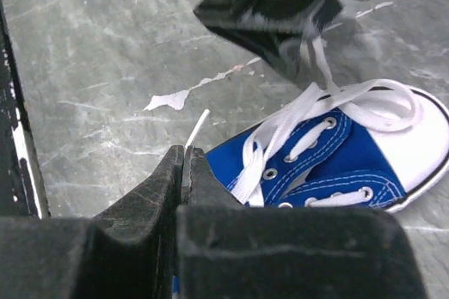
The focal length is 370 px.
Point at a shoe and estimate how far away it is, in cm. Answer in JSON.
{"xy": [355, 148], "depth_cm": 22.9}
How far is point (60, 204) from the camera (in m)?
0.302
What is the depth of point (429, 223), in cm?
24.7
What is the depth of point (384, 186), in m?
0.219
